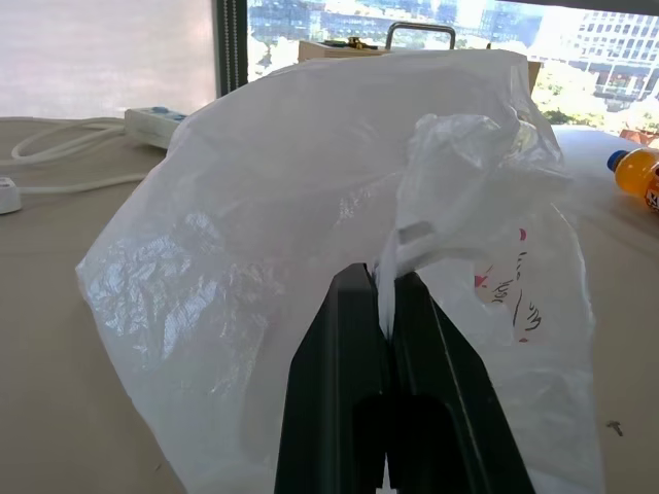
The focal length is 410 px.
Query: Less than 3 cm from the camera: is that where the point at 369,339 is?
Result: No.
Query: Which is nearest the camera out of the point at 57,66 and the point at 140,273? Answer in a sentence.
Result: That would be the point at 140,273.
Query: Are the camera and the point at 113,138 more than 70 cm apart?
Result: No.
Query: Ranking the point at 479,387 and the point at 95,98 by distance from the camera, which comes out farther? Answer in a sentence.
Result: The point at 95,98 is more distant.
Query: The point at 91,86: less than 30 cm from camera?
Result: No.
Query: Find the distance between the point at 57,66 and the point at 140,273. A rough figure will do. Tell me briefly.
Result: Close to 75 cm.
